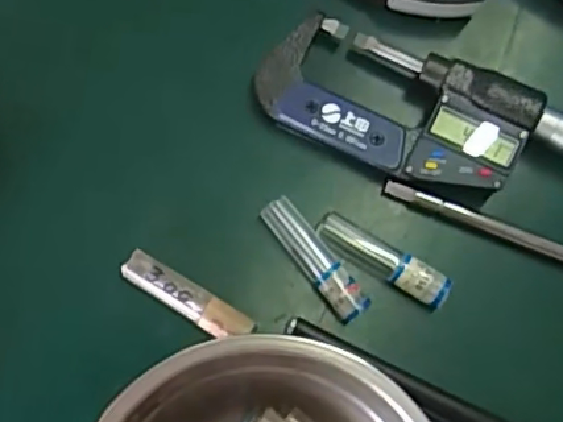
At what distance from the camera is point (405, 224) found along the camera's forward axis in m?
0.318

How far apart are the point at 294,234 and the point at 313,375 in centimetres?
6.4

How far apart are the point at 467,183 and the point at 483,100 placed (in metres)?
0.035

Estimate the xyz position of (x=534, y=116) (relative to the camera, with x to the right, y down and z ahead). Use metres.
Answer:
(0.102, -0.038, 0.307)

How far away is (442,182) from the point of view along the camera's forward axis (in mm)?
306

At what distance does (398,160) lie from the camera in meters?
0.306

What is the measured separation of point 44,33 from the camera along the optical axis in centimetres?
32.1

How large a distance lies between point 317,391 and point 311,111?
11.3 cm

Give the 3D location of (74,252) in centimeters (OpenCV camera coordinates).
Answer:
(-8.7, 1.7, 30.9)

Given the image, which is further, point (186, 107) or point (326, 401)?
point (186, 107)

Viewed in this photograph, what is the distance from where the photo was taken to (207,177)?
0.317 m

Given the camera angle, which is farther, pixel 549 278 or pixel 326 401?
pixel 549 278

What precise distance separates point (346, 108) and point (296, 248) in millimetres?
61

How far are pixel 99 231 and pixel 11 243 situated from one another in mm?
37

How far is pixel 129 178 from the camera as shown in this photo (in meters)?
0.314

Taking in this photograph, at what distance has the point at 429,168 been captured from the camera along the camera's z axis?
0.998ft

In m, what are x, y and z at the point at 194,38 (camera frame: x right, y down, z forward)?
(-0.038, -0.076, 0.327)

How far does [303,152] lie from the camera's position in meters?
0.323

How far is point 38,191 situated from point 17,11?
0.083 m

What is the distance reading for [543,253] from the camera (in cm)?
31.4

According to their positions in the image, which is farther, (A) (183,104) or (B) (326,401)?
(A) (183,104)
